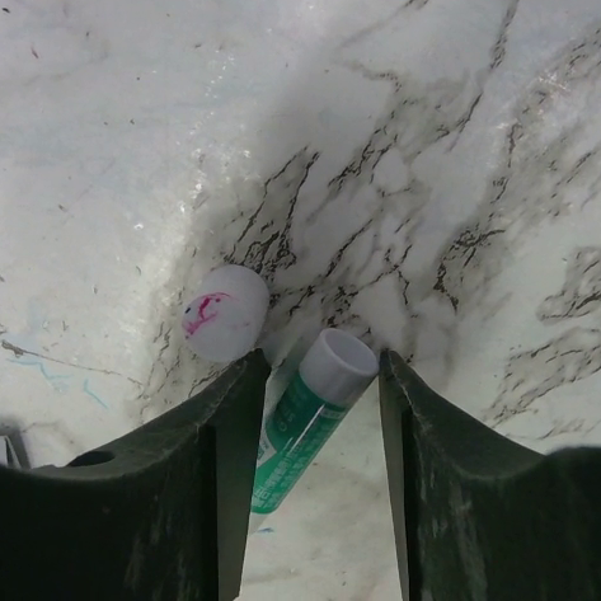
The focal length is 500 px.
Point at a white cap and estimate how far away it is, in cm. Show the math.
Position in the image: (226, 311)
Edge pixels: (205, 360), (243, 267)
Apparent size = sqrt((243 - 205)**2 + (360 - 267)**2) = 100 px
Real size ~ 2.7 cm
Distance from the camera = focal length * real size / apparent size = 500 * 2.7 / 100 = 13.5 cm
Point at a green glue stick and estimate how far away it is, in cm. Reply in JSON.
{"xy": [313, 404], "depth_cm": 13.9}
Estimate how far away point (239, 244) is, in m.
0.139
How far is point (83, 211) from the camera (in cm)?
13.6
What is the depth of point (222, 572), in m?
0.098
